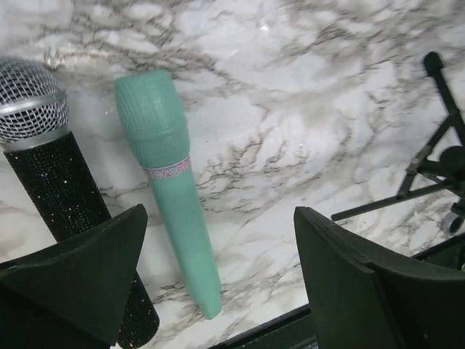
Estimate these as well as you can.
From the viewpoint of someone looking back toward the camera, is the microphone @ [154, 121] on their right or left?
right
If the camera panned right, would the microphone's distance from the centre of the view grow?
yes
